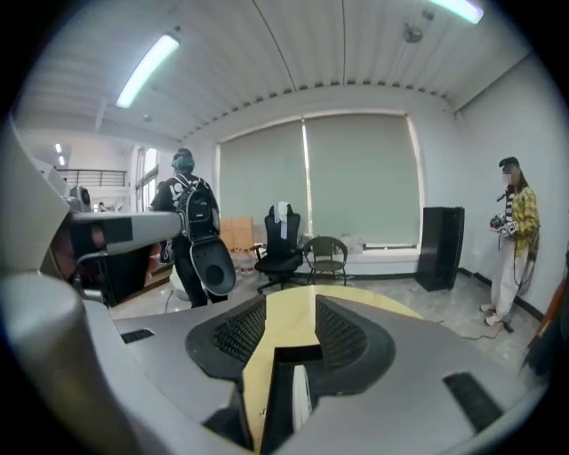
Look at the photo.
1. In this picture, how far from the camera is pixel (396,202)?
191.0 cm
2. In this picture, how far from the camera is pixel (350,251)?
210.5 cm
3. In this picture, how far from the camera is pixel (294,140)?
222.4 cm
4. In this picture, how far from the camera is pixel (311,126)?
208.7 cm
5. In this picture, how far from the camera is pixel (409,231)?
191.6 cm
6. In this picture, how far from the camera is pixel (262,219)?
265.5 cm
